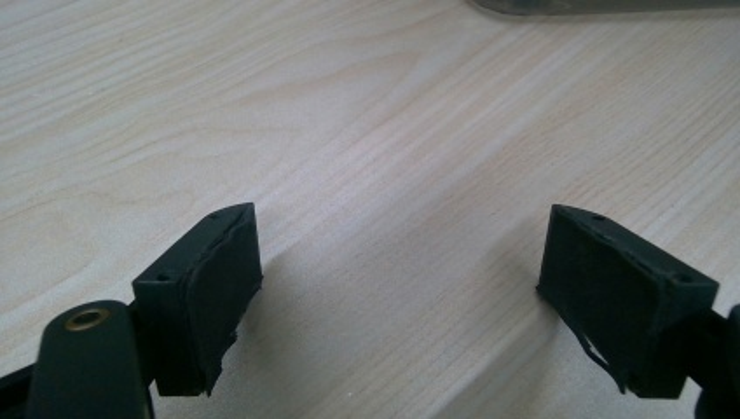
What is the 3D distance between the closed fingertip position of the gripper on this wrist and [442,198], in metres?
0.017

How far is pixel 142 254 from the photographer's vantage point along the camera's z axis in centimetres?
10.8

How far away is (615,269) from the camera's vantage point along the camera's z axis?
0.226 feet

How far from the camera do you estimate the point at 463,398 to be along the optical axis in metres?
0.091

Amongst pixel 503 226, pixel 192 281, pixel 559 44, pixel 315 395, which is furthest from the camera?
pixel 559 44

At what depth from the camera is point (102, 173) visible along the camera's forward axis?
0.120 meters

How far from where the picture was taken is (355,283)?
0.104 metres

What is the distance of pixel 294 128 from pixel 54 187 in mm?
77

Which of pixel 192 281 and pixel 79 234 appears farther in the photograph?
pixel 79 234

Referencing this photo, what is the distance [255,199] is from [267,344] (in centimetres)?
4.3

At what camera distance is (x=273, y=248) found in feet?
0.357

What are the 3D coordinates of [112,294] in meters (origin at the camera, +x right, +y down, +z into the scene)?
(-0.070, 0.023, 0.102)

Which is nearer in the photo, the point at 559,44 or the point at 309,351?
the point at 309,351

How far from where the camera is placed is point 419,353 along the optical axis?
0.096 meters

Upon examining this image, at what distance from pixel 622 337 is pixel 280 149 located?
0.341 ft

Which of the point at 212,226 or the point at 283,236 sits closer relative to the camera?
the point at 212,226

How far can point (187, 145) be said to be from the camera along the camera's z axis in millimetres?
126

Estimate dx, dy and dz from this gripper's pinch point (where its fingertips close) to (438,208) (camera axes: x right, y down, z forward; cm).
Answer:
(1.1, -0.8, 0.2)

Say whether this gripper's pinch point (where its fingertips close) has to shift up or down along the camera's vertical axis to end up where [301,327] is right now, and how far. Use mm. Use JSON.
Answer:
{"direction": "down", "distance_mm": 23}

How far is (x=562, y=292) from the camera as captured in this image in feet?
0.275

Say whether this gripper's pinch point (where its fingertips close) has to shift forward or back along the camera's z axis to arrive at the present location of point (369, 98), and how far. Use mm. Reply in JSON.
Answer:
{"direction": "forward", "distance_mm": 22}

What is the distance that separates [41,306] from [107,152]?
5.1 centimetres

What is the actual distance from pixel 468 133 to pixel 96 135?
12.6cm

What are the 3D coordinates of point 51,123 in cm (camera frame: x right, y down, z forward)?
(-11.0, -3.0, 13.0)

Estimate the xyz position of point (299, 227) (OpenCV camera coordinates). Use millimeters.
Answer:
(-21, 5, 112)

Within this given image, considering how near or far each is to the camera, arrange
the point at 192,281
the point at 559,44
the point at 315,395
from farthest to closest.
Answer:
the point at 559,44
the point at 315,395
the point at 192,281
